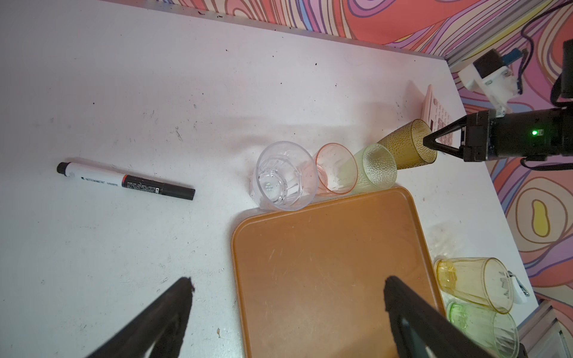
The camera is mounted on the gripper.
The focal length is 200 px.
Question: Approach-axis distance from fingertips to the marker seen at (88, 173), please. No need to be exact.
Answer: I'd say 15cm.

Question: On which side, left or right, of the fingers is the marker seen at (88, 173)?
Answer: It's left for the marker seen at (88, 173).

